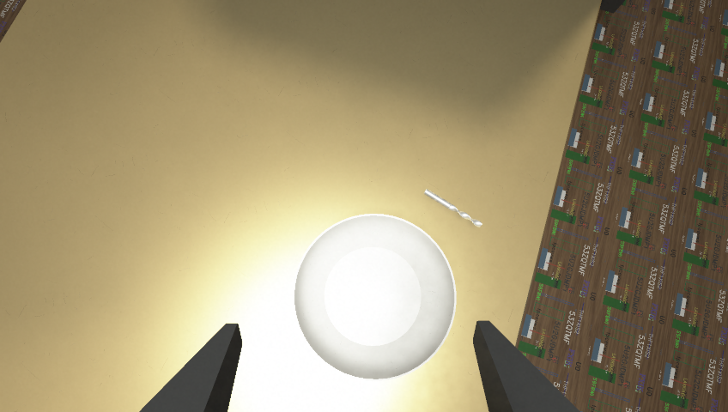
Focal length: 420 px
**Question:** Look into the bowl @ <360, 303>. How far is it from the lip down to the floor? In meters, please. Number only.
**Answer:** 0.056

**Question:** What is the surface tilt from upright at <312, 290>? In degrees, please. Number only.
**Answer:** 40

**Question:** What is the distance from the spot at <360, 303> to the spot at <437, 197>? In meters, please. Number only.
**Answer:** 0.158

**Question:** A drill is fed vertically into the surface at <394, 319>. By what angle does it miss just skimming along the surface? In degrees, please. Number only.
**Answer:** 90

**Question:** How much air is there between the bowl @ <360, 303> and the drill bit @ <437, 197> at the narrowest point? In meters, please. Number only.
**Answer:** 0.066

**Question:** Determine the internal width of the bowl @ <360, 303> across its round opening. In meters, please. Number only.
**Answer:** 0.166

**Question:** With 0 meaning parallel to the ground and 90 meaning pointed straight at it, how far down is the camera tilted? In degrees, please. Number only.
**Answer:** 77

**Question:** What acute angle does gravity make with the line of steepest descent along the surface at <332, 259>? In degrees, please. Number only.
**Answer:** 49

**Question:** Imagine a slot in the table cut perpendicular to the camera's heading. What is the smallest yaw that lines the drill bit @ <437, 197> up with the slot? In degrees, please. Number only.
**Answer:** 33

